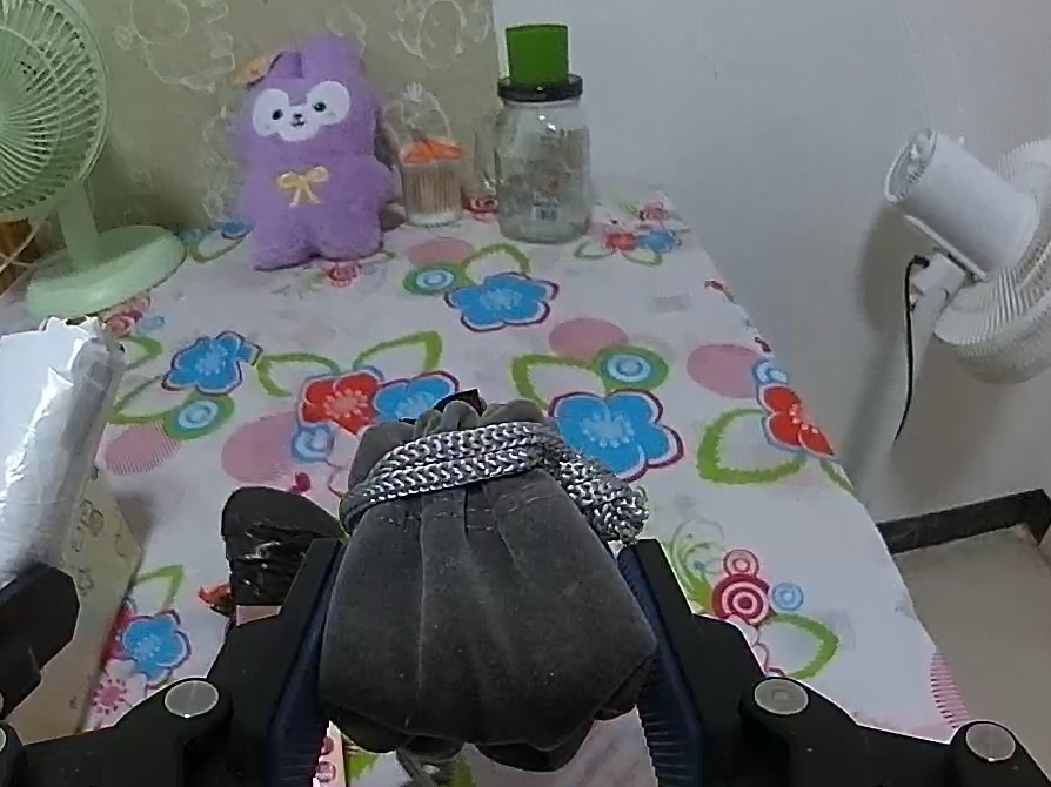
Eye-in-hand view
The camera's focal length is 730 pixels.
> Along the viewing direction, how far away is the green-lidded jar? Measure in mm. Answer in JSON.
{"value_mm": 588}
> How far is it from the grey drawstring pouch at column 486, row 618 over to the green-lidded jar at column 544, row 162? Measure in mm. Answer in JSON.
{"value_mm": 540}
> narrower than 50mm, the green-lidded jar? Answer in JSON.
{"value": false}
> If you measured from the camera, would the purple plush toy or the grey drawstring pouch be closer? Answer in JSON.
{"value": "grey drawstring pouch"}
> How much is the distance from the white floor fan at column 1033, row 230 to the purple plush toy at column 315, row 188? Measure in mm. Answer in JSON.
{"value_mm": 701}
